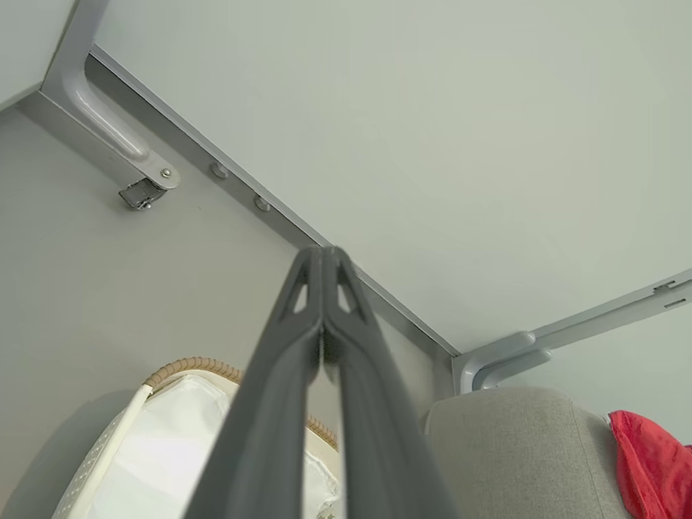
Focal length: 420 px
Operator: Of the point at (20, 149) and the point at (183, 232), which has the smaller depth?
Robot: The point at (20, 149) is nearer the lens.
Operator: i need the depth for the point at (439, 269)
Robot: The point at (439, 269) sits about 80.7 cm away.
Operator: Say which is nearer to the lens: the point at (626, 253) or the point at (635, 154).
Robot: Should be the point at (635, 154).
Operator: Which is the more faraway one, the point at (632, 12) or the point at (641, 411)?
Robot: the point at (641, 411)
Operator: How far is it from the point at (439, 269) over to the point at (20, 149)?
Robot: About 70.0 cm, straight-line.
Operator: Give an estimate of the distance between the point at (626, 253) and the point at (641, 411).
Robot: That's roughly 52.6 cm.
